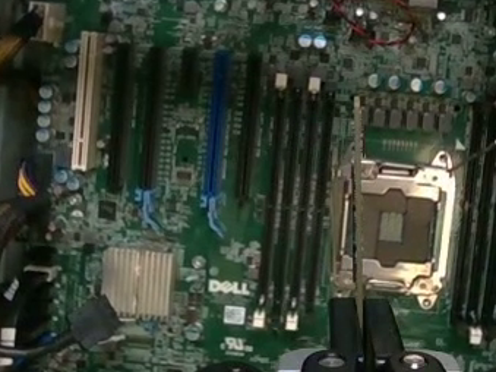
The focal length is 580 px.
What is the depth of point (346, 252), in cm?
36.9
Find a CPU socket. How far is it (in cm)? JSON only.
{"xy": [404, 210], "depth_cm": 36.8}
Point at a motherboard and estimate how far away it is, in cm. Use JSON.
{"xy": [265, 153], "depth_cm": 36.9}
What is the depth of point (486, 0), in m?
0.364
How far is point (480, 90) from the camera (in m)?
0.367
